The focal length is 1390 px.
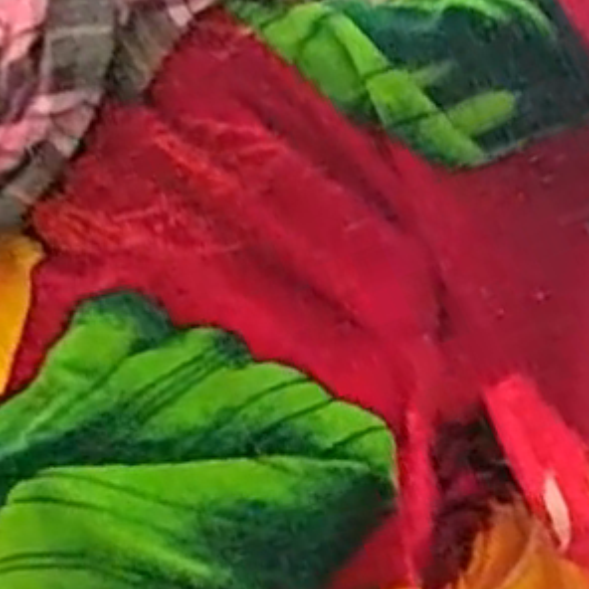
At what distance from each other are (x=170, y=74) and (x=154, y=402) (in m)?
0.165

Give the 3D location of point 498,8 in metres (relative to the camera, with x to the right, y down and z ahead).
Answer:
(0.091, -0.128, 0.653)

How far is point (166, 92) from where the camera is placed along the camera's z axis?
0.665 metres

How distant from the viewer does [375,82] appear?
0.655 metres

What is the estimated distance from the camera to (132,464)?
59.2cm

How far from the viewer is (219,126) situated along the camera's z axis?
672 mm

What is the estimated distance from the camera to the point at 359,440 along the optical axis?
1.949ft

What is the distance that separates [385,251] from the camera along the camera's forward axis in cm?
70.7

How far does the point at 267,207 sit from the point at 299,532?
179 millimetres

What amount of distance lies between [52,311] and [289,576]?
0.206 m

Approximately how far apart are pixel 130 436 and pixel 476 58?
9.20 inches

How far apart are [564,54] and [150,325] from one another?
0.225 meters

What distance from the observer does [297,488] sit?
584 millimetres

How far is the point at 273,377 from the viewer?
60.9 centimetres

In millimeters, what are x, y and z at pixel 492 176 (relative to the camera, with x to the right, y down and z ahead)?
(94, -56, 684)

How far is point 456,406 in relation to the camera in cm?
64.7

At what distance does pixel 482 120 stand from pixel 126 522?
251 mm

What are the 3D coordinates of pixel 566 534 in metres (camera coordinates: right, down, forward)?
(0.128, 0.114, 0.665)
